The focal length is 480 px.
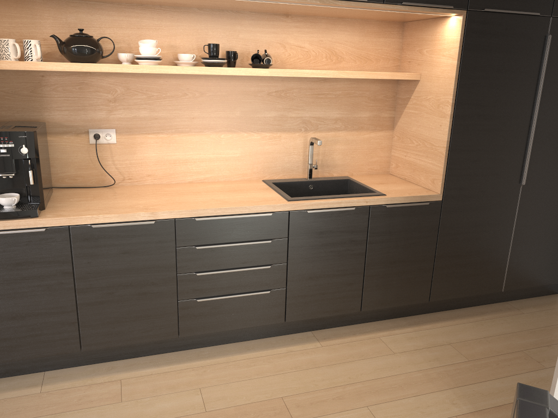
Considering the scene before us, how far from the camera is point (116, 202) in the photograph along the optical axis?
2.57m

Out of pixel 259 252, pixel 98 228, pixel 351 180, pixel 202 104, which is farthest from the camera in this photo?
pixel 351 180

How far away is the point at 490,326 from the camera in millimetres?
3120

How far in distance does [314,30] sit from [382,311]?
1842mm

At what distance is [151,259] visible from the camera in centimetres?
249

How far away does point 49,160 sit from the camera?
105 inches

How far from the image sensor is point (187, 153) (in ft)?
9.80

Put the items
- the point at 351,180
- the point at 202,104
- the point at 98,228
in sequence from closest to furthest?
the point at 98,228 → the point at 202,104 → the point at 351,180

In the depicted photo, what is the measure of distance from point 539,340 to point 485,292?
0.45 m

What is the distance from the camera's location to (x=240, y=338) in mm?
2849

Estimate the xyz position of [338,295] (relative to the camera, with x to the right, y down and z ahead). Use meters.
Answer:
(0.36, 0.53, 2.93)

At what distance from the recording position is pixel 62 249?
233 centimetres

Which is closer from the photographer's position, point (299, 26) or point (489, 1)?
point (489, 1)

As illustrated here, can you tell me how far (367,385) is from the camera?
2501mm

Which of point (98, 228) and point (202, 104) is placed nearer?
point (98, 228)

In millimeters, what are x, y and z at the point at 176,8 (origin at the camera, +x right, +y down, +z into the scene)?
(-579, -1139, 2740)

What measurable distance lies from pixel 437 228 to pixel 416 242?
6.5 inches

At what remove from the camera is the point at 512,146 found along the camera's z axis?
3027mm

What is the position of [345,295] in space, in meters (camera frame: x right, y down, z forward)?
(0.40, 0.53, 2.94)

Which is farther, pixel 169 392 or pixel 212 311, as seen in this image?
pixel 212 311

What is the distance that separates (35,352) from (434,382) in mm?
2053

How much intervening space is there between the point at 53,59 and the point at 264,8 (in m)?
1.18

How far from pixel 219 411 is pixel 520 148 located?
2377 mm
